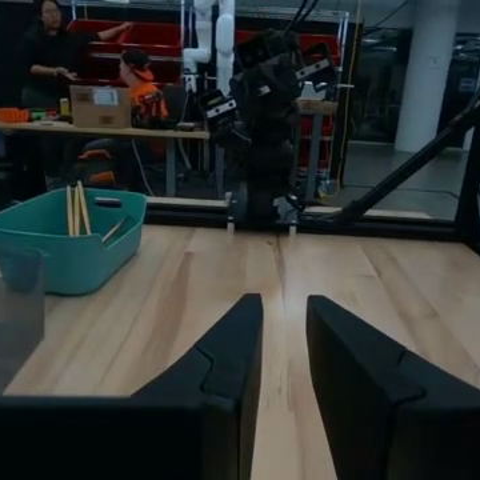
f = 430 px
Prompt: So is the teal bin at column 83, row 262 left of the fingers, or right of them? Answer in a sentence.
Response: Relative to my fingers, the teal bin at column 83, row 262 is on my left.

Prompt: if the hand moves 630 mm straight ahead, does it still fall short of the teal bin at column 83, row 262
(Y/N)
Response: N

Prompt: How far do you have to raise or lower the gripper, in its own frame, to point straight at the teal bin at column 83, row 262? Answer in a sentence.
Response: The TCP, moving up or down in the tool frame to center on the teal bin at column 83, row 262, needs to go 129 mm down.

